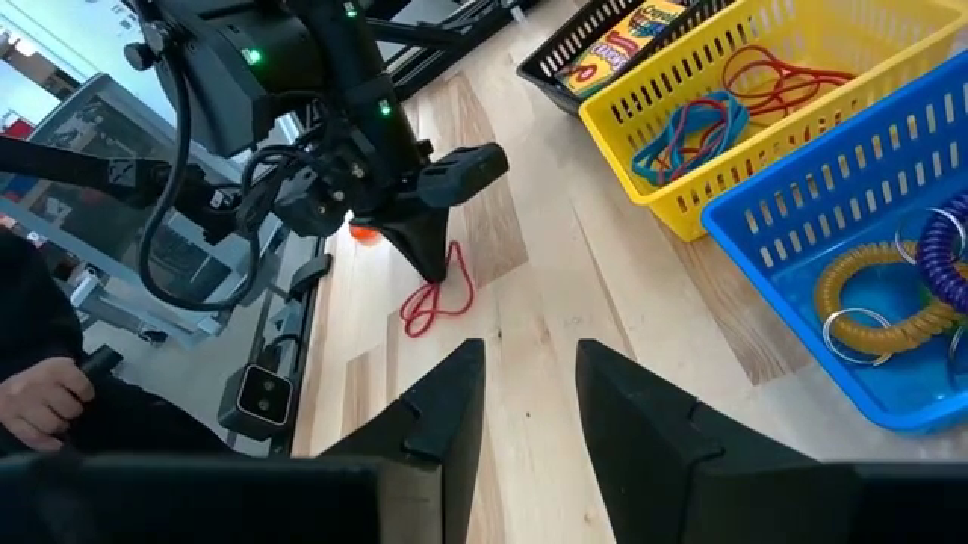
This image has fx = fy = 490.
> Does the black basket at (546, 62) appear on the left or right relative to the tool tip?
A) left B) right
B) right
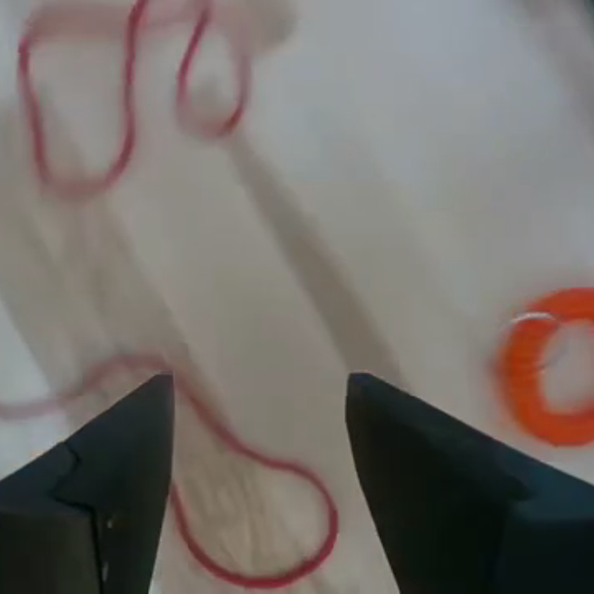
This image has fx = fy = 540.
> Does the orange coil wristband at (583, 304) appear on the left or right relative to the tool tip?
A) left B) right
B) right
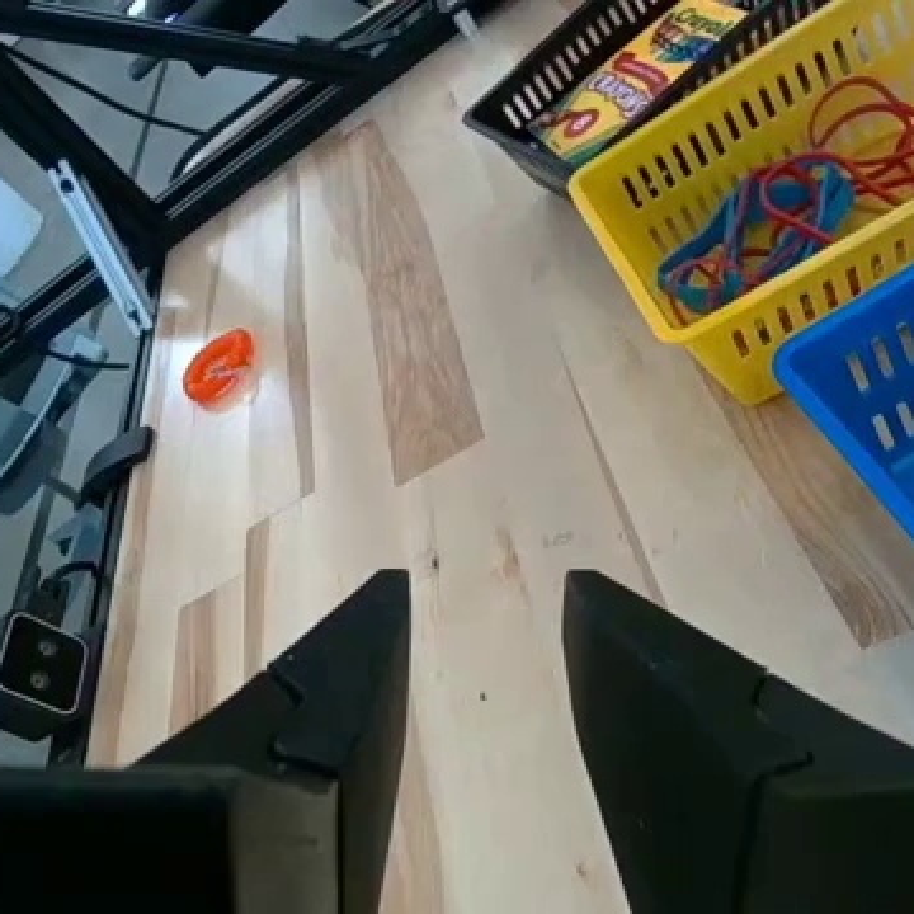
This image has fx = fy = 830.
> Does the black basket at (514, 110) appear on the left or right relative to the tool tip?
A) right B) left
A) right
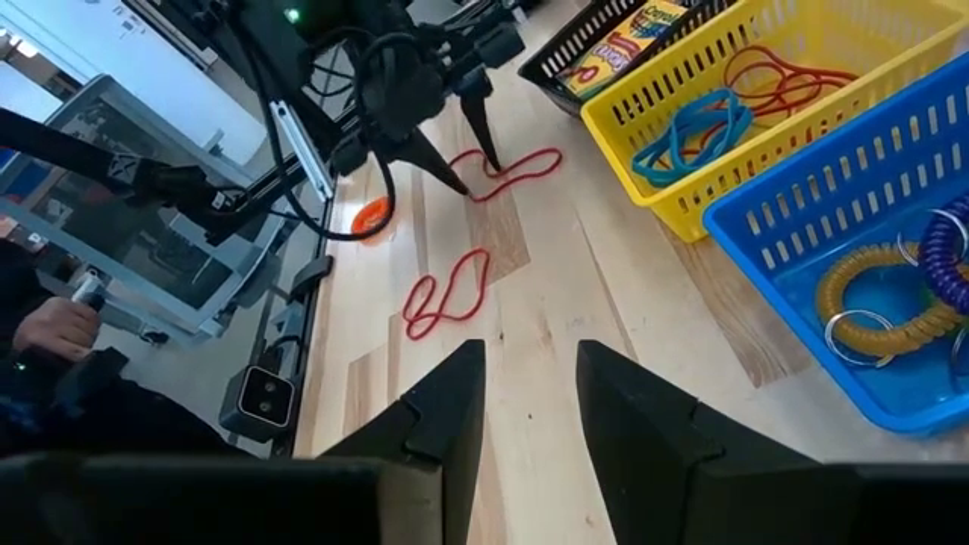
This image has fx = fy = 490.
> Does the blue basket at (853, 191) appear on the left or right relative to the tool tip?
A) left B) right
B) right
